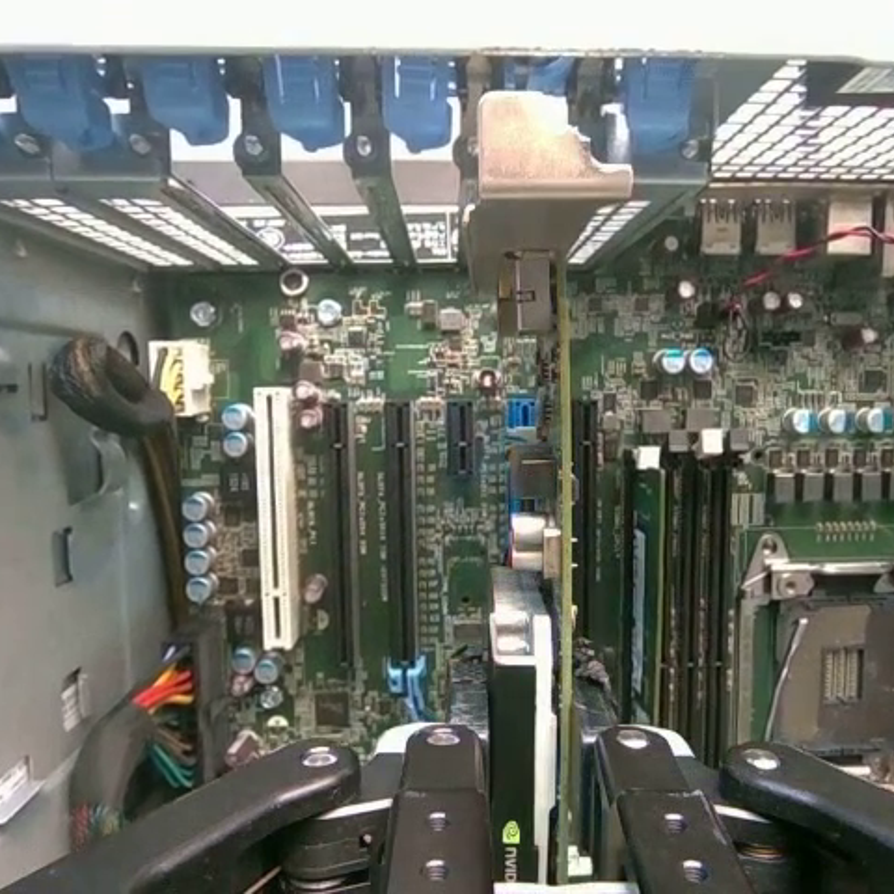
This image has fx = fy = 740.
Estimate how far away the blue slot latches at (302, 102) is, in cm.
12.9
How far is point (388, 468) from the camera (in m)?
0.247
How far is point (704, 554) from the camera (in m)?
0.256
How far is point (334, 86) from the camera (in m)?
0.126
